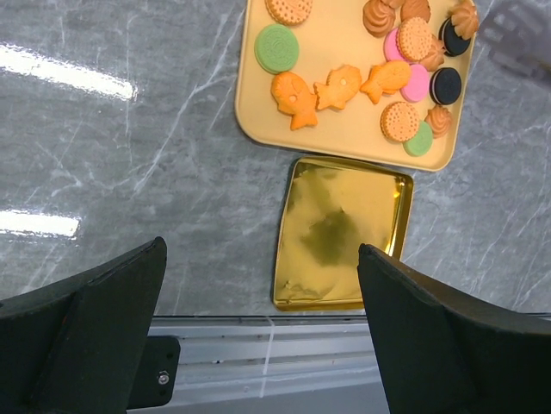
distance camera the tray seen at [332, 241]
Answer in cm. Round it. Number only.
=> 40
What's the depth of point [171, 304] in this frame (cm)? Round it. Number only.
=> 33
Compared with point [487, 210], is point [143, 178] farther from the camera? True or false?
=> False
From the camera's point of view, which is nearer: point [93, 387] or point [461, 187]?
=> point [93, 387]
Between point [397, 304] and point [264, 36], which is nearer the lens?
=> point [397, 304]
What's the spatial distance between point [264, 36] and the tray seen at [332, 241] (cm)? Round it. Number only.
=> 23
